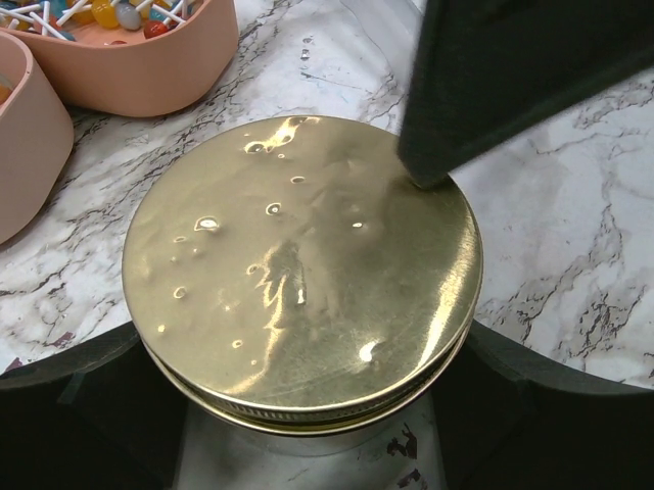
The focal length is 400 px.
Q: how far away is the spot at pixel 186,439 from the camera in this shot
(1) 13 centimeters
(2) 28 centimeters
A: 1
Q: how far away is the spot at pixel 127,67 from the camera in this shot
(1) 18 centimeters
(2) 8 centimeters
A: 1
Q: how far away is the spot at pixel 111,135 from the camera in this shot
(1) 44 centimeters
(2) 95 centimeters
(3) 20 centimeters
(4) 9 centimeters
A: 3
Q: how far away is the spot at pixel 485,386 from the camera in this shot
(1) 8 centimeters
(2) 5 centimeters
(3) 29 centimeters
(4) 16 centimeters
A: 1
